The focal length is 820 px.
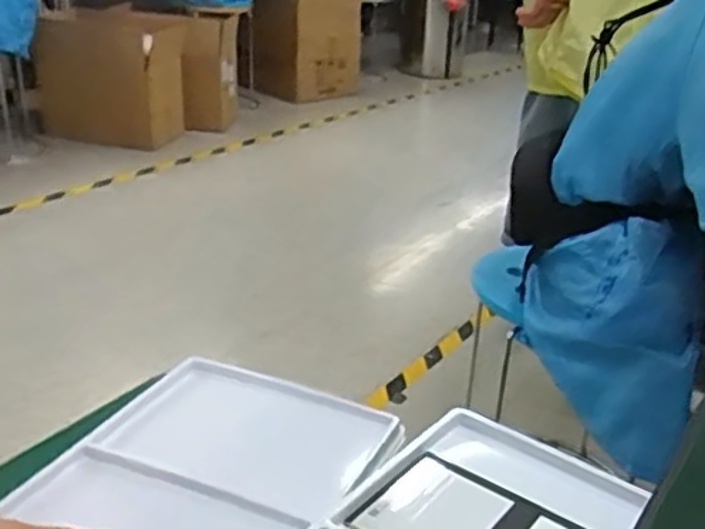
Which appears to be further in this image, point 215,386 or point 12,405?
point 12,405

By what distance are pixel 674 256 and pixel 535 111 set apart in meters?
1.411

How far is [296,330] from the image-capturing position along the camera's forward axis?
2222mm

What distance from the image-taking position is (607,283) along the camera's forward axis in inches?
39.54

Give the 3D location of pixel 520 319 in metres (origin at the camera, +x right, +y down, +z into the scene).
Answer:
(0.245, 0.080, 1.172)

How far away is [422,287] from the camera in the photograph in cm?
243.6

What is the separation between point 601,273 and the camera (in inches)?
39.95

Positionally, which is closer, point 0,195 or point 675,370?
point 675,370

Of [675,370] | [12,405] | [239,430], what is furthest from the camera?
[12,405]

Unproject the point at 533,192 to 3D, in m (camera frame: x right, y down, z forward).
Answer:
(0.266, -0.105, 1.183)

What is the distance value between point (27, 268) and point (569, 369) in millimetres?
1698

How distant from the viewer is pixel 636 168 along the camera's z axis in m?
0.947

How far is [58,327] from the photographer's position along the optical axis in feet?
6.866

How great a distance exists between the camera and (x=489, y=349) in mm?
1948

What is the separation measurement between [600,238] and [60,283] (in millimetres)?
1694

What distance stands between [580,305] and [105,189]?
85.38 inches

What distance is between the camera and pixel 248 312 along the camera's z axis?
236.4 cm

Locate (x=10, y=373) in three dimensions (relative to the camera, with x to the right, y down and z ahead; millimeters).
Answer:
(-724, 234, 1866)

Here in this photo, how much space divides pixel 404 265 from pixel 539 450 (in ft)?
6.568

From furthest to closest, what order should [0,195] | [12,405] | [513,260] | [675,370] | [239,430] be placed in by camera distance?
[0,195] → [12,405] → [513,260] → [675,370] → [239,430]

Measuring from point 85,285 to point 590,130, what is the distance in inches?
66.56

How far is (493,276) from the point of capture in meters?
1.254

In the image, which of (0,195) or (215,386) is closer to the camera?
(215,386)
